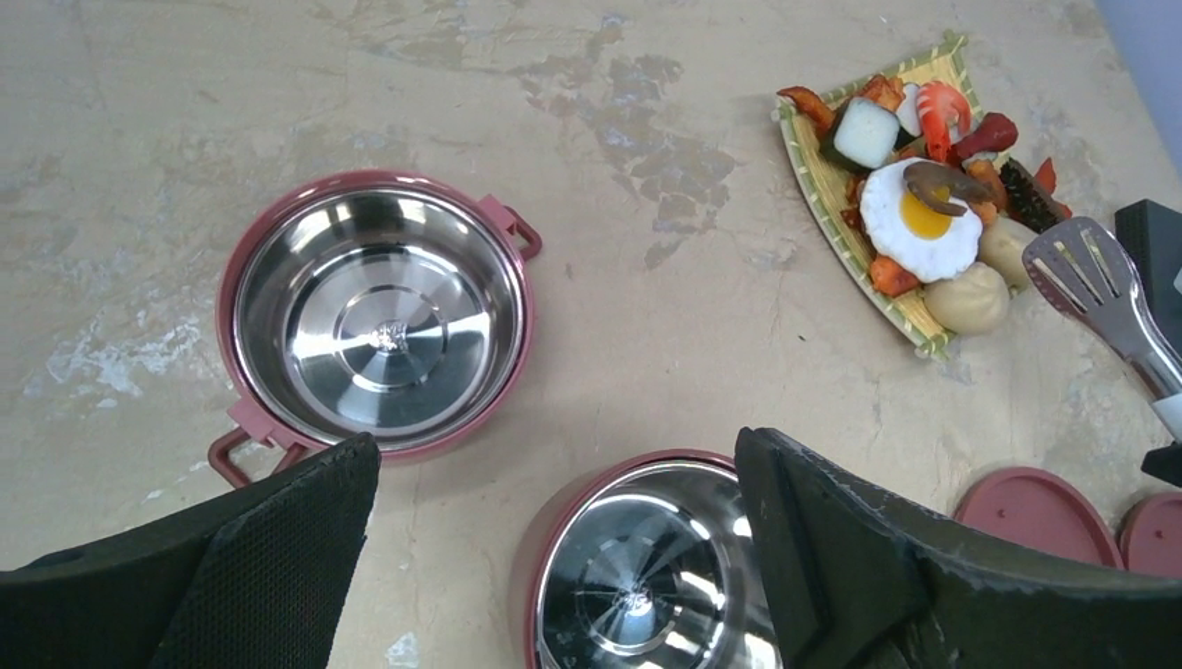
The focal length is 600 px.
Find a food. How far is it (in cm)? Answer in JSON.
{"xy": [966, 300], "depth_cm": 41.4}
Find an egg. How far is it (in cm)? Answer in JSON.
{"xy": [922, 237], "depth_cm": 41.3}
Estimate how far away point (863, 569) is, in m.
0.084
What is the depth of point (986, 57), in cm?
55.1
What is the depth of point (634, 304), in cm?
39.1
